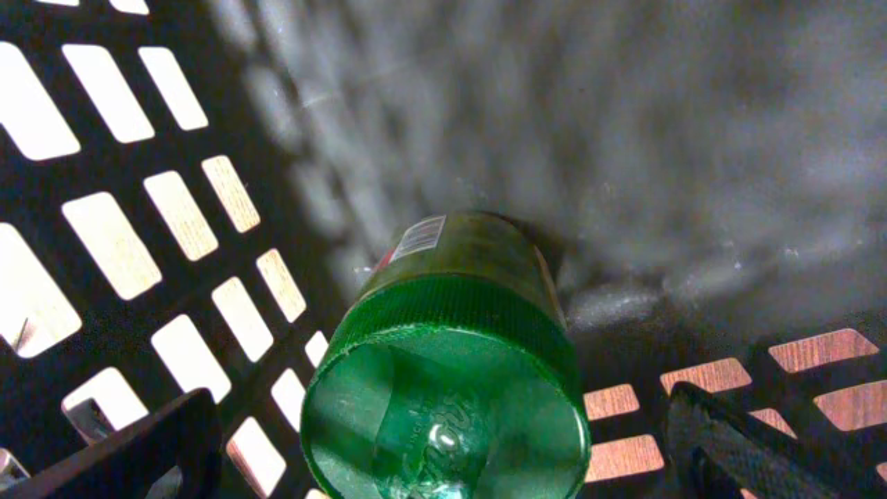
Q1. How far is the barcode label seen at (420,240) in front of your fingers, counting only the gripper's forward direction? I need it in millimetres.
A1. Approx. 54mm

